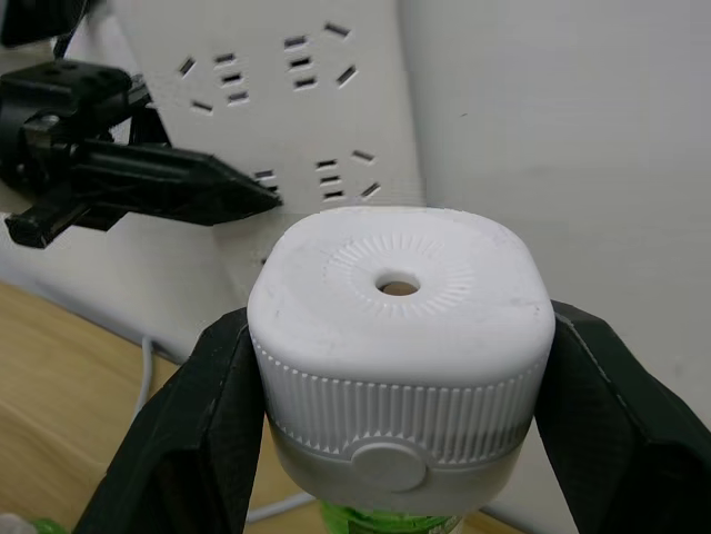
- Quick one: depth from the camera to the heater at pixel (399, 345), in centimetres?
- 6.9 centimetres
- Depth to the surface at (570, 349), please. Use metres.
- 0.076 metres
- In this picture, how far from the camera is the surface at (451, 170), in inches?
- 7.9 inches
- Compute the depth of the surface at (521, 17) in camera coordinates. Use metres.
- 0.157 metres
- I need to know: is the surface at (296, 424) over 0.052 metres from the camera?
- yes
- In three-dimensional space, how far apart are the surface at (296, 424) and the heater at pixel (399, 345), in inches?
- 1.0 inches
